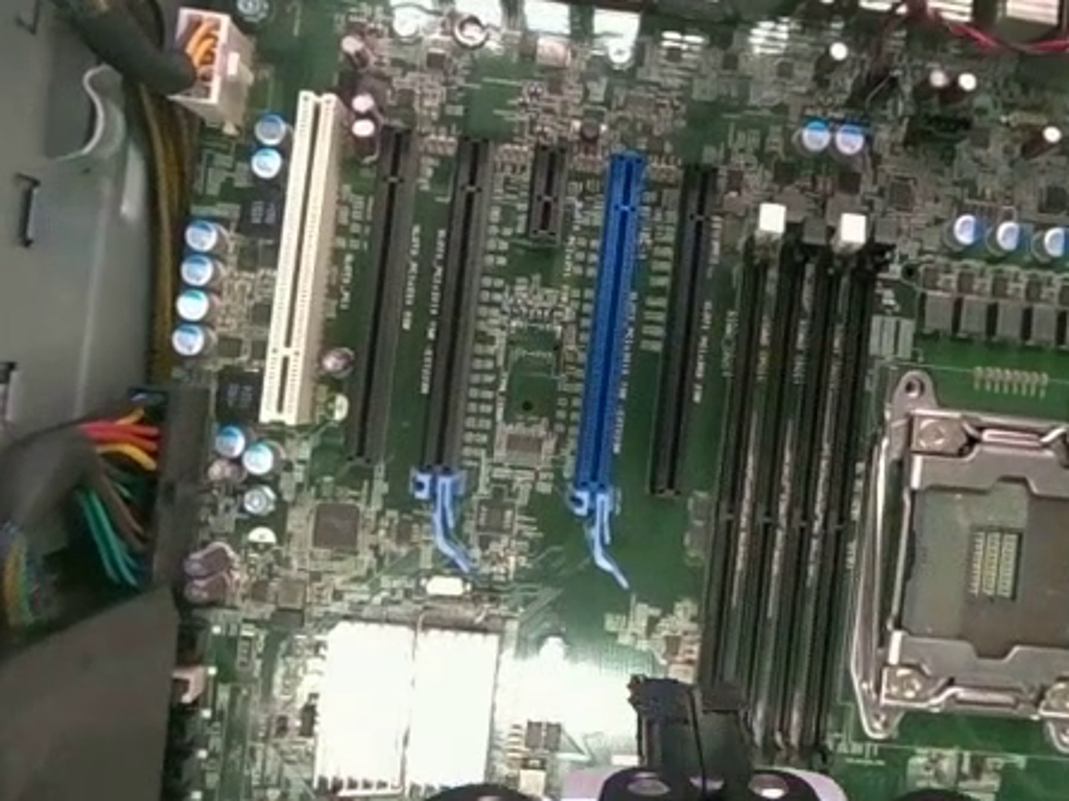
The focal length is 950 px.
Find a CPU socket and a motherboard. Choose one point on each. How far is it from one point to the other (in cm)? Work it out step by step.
CPU socket: at (991, 557), depth: about 26.5 cm
Motherboard: at (624, 341), depth: about 25.9 cm
Offset across the image: about 11.9 cm
Depth offset = 26.5 - 25.9 = 0.6 cm
Straight-line distance = sqrt(offset across the image^2 + depth offset^2) = sqrt(11.9^2 + 0.6^2) = 11.9 cm
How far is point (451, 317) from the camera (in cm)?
25.5
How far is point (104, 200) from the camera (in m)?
0.22
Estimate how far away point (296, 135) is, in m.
0.24
